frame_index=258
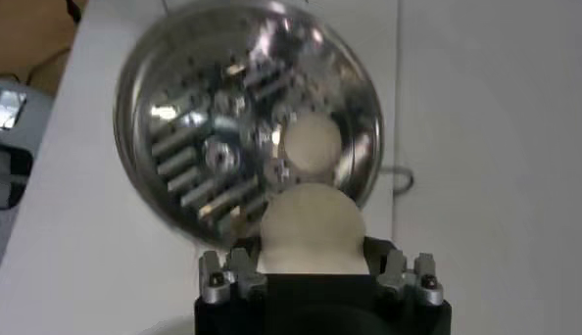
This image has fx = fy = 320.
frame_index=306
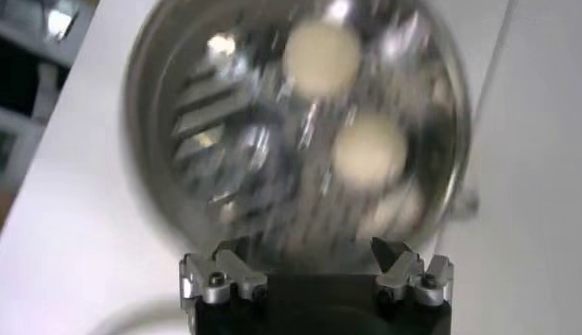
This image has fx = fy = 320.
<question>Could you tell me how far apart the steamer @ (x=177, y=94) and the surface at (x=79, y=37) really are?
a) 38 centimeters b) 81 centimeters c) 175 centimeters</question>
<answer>b</answer>
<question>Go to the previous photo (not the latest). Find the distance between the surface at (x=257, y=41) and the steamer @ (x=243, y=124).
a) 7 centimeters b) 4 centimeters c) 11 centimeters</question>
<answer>c</answer>
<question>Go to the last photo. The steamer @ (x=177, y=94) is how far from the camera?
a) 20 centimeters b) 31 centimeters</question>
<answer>b</answer>
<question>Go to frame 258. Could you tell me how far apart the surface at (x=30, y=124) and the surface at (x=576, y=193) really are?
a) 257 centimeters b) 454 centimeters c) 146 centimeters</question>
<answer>c</answer>
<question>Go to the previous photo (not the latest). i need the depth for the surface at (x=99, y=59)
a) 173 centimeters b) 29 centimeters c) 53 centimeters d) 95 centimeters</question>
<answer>c</answer>
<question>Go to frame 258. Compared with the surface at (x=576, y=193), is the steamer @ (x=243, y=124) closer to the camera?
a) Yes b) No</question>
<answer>a</answer>
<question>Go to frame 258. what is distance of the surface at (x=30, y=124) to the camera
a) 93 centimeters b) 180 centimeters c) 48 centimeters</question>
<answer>a</answer>
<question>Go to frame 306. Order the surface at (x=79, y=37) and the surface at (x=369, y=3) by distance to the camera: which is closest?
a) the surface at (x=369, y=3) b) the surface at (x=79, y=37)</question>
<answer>a</answer>
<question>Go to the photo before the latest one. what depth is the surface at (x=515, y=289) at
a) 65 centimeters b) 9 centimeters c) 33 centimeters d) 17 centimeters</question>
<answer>a</answer>
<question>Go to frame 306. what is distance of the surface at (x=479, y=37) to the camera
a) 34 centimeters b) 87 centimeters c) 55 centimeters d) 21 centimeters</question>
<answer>c</answer>
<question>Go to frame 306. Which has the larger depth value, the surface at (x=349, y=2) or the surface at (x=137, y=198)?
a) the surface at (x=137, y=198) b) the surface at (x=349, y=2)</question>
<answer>a</answer>
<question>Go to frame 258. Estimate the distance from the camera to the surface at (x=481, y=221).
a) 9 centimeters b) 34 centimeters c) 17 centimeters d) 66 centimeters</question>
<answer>d</answer>
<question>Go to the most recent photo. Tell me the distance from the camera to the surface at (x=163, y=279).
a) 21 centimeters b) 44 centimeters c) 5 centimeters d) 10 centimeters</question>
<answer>b</answer>
